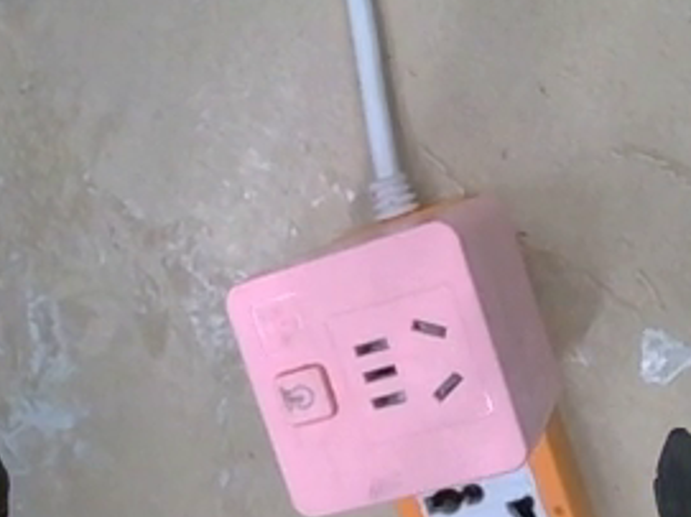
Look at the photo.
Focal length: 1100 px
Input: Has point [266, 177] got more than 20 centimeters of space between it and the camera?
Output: Yes
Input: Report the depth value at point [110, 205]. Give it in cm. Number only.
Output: 36.2
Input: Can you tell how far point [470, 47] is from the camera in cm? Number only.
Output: 32.2
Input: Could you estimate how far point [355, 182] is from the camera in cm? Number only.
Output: 33.8
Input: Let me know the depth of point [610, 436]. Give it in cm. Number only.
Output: 32.6
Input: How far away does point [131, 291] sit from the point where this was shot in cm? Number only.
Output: 36.4
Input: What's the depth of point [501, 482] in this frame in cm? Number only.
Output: 30.5
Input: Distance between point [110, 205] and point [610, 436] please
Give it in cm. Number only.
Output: 17.5
